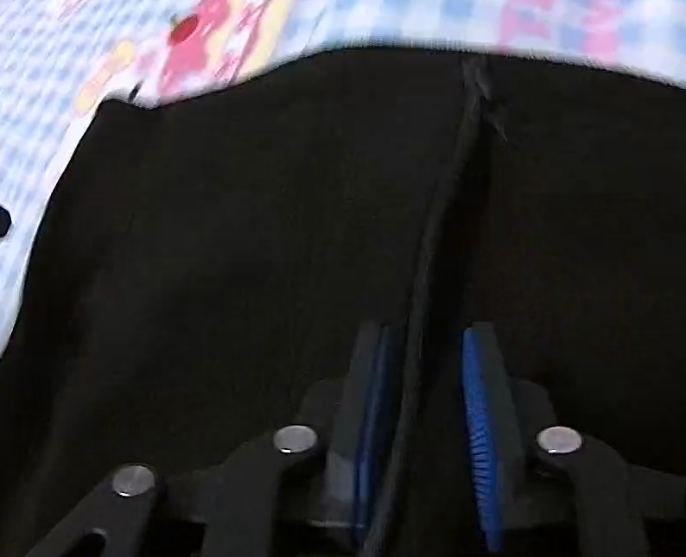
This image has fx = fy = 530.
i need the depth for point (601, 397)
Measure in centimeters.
Somewhere near 12.3 cm.
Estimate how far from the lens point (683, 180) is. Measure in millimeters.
I'd say 133 mm.
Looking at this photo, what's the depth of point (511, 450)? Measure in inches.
3.3 in from the camera.
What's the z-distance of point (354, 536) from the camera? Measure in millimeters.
About 75 mm.
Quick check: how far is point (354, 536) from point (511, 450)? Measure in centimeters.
It comes to 3.0 cm.
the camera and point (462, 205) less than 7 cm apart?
No
